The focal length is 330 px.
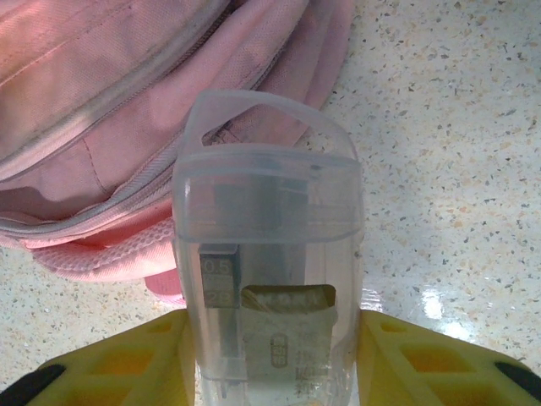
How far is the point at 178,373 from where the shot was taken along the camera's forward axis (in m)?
0.07

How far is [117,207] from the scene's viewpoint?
0.14m

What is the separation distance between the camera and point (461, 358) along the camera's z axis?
6.5 centimetres

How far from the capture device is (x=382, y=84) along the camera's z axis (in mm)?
180

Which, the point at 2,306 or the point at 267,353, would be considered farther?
the point at 2,306

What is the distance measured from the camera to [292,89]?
0.15 meters

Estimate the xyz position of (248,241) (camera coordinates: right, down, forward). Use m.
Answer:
(-0.006, 0.009, 0.082)

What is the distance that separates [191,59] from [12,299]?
25.5 cm

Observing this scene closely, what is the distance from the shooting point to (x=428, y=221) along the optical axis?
188 mm

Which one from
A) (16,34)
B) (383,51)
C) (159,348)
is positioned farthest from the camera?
(383,51)

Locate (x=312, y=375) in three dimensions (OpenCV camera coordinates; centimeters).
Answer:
(1.1, 4.5, 8.8)

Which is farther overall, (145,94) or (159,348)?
(145,94)

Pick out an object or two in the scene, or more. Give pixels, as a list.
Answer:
- clear case (269, 212)

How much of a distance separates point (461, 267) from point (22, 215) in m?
0.24

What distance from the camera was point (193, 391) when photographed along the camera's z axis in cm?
8.3

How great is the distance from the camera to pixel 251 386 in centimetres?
8.9

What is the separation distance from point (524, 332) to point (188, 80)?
0.733 feet

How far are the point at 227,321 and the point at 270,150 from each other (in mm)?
46
